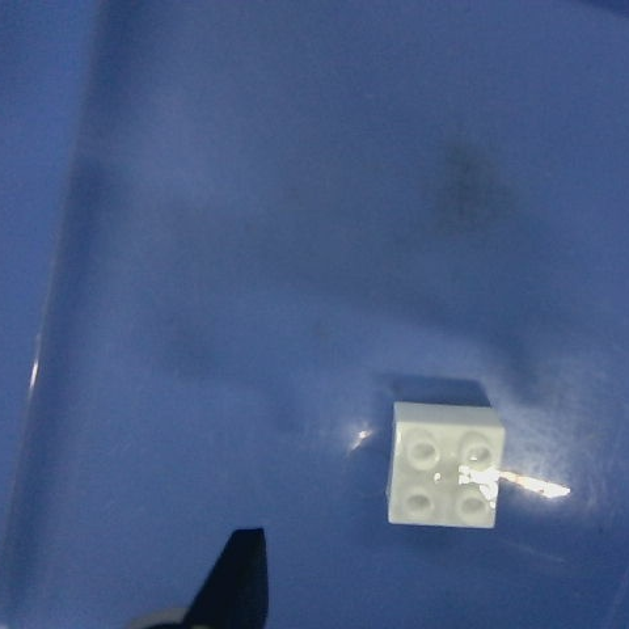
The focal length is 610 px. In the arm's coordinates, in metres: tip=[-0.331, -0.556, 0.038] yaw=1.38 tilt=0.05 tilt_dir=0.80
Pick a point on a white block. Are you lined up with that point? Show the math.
White block: pixel (446, 446)
Spot straight below the gripper: (444, 490)
Error right in the image ≈ 0.001 m
Error up in the image ≈ 0.015 m
Image right, in the arm's axes = (cos(yaw), sin(yaw)) = (cos(1.38), sin(1.38)) = (0.190, 0.982)
Image up, in the arm's axes = (-sin(yaw), cos(yaw)) = (-0.982, 0.190)
Move = error right · image right + error up · image up = 0.001 · (0.190, 0.982) + 0.015 · (-0.982, 0.190) = (-0.015, 0.004) m
New position = tip + move = (-0.331, -0.556) + (-0.015, 0.004) = (-0.346, -0.552) m
Distance to move = √((-0.015)² + 0.004²) = 0.016 m
Lined up (within 0.02 m)? 0.016 < 0.02, so yes
